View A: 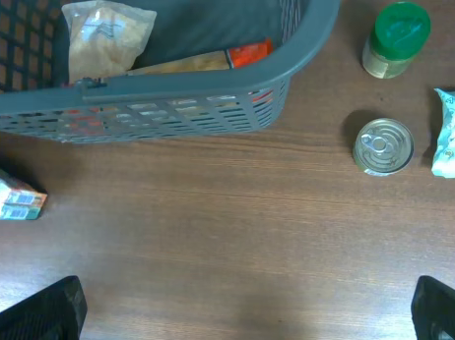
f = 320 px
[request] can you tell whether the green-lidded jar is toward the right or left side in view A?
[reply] right
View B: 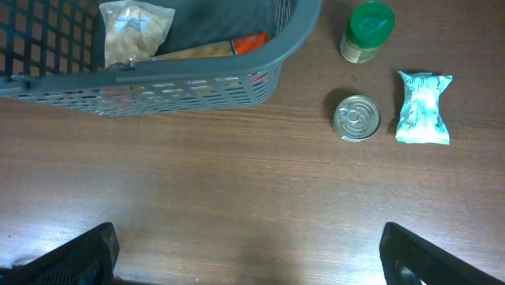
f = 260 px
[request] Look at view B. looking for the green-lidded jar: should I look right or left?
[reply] right
